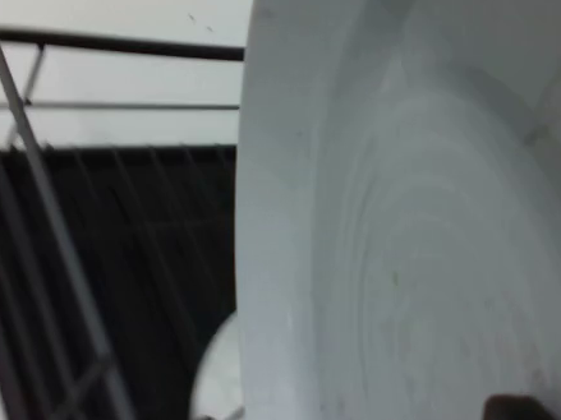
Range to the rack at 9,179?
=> 17.1 inches
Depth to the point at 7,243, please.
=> 16.6 inches
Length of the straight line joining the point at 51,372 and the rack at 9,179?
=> 4.4 inches
